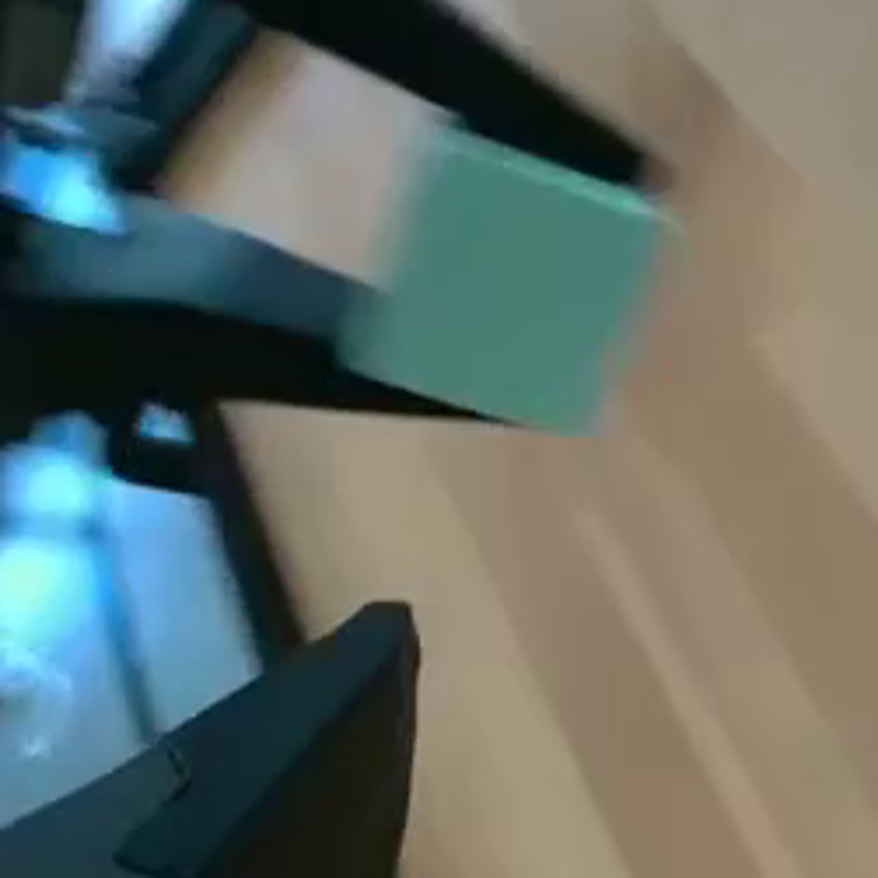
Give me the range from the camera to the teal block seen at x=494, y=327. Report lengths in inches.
About 6.1 in
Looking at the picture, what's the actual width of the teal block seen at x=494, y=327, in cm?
About 3.5 cm
